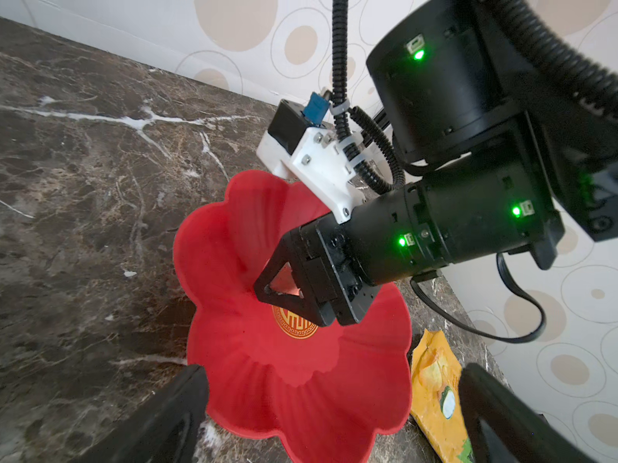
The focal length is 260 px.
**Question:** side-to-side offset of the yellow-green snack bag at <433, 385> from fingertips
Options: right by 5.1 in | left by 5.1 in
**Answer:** right by 5.1 in

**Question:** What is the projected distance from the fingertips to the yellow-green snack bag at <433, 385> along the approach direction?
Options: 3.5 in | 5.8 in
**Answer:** 5.8 in

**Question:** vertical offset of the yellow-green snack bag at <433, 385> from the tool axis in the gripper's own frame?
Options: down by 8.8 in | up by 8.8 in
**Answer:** down by 8.8 in

